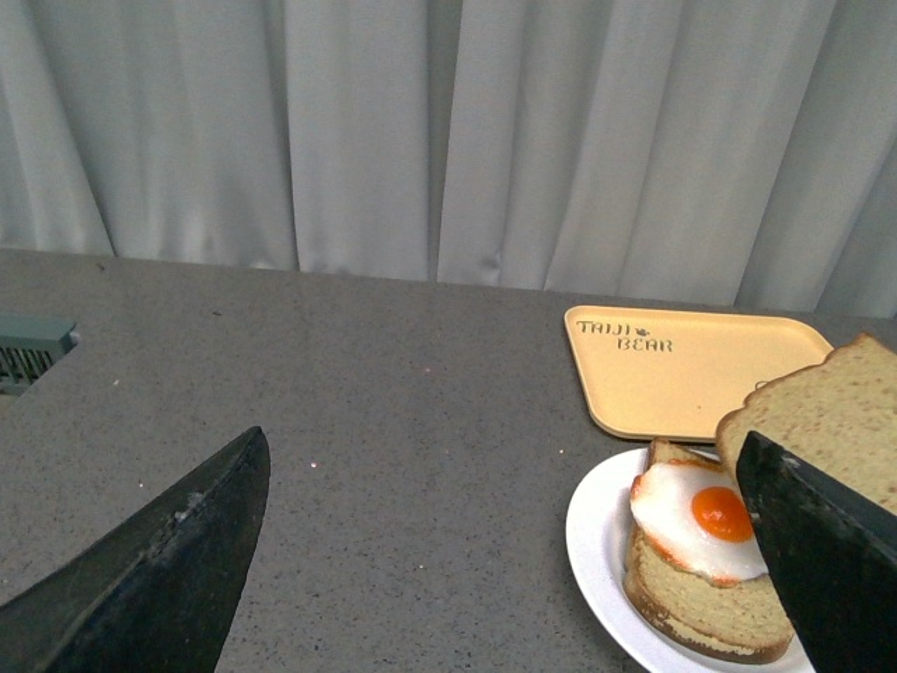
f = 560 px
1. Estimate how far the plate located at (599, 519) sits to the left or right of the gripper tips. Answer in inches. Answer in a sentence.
The off-center distance of the plate located at (599, 519) from the gripper centerline is 3.9 in right.
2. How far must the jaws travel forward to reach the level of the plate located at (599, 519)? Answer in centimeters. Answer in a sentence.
The approach depth from the fingertips to the plate located at (599, 519) is about 20.6 cm.
